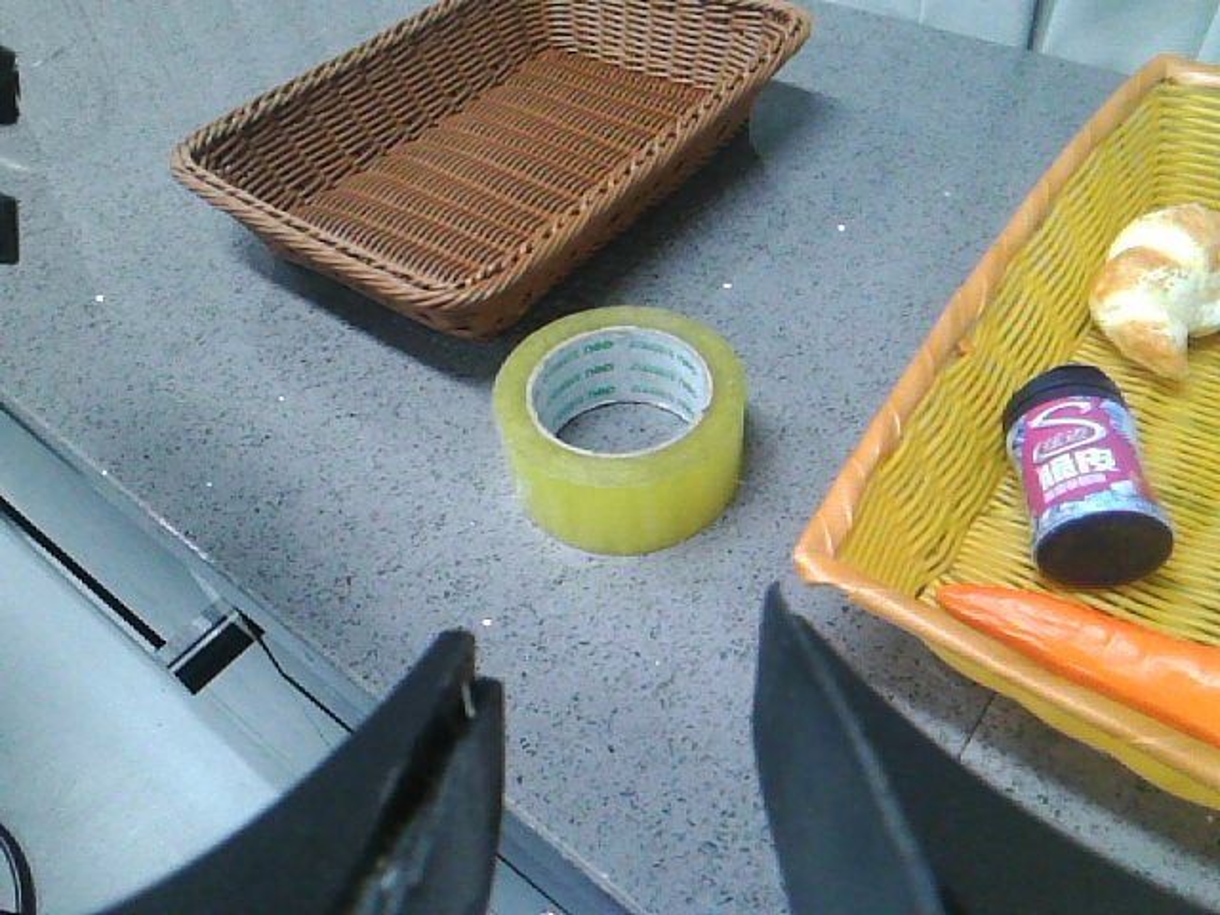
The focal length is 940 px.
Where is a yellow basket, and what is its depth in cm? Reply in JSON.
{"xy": [921, 513], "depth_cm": 36.9}
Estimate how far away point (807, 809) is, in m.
0.091
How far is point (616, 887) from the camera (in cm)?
31.7
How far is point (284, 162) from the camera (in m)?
0.578
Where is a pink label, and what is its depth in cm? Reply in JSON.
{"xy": [1074, 443], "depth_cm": 36.2}
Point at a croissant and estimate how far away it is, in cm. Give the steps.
Location: (1154, 300)
Opposite edges: (1155, 212), (1155, 370)
Apparent size = 370 - 212 = 158 px
Actual size: about 7.7 cm
Distance = focal length * actual size / apparent size = 940 * 7.7 / 158 = 45.8 cm
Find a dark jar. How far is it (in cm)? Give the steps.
Location: (1102, 532)
Opposite edges: (1042, 374), (1118, 584)
Apparent size = sqrt((1118 - 1042)^2 + (584 - 374)^2) = 223 px
Actual size: about 8.7 cm
Distance = focal length * actual size / apparent size = 940 * 8.7 / 223 = 36.7 cm
